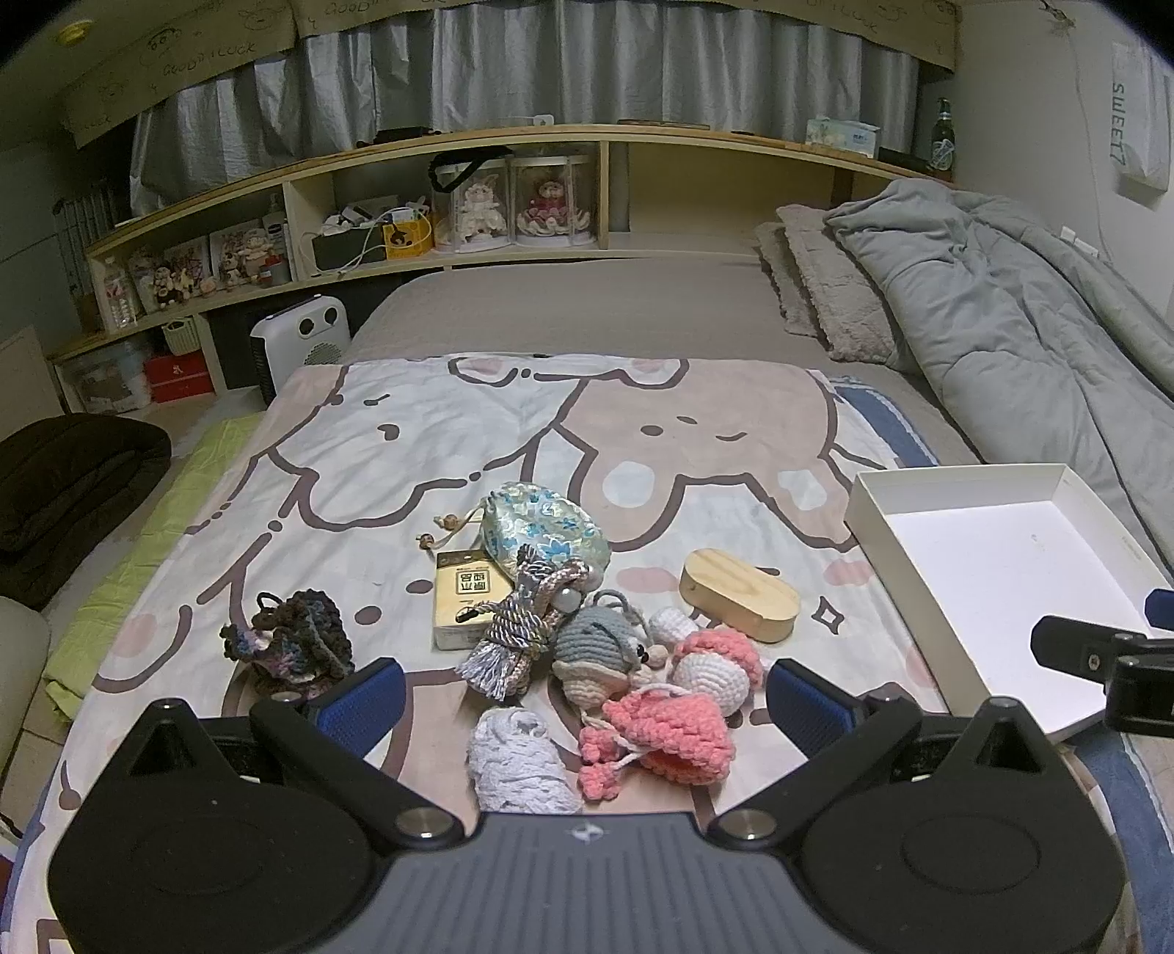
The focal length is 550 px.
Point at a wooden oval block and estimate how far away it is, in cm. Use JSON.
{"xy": [737, 595], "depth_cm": 37.0}
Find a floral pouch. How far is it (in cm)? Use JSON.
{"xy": [546, 530], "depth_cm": 38.8}
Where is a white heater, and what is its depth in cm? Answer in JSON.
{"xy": [301, 346], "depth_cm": 99.0}
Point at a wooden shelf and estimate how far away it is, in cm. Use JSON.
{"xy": [454, 249], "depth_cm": 109.4}
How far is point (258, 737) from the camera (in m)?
0.08
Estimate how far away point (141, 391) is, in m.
1.19
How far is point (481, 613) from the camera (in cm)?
34.3
